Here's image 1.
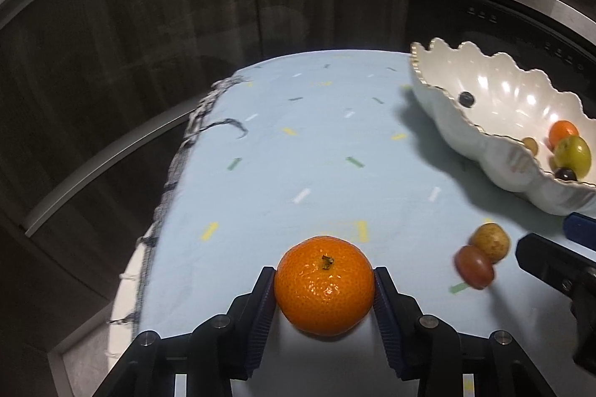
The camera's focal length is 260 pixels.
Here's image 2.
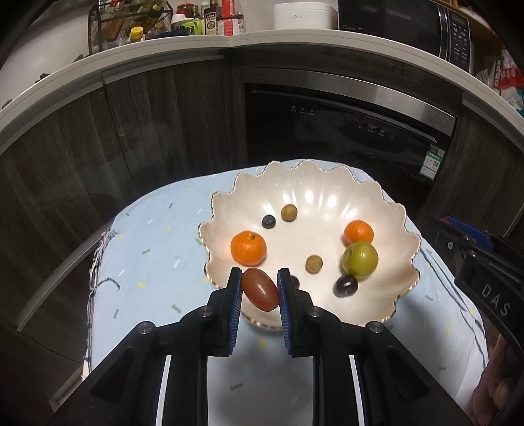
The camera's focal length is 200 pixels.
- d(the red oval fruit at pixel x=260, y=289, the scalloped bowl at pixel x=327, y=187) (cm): 26.9
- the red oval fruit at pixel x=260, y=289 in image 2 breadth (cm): 1.7
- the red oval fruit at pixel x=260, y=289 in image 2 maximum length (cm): 2.8
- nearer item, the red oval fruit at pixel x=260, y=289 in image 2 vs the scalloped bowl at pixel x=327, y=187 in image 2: red oval fruit
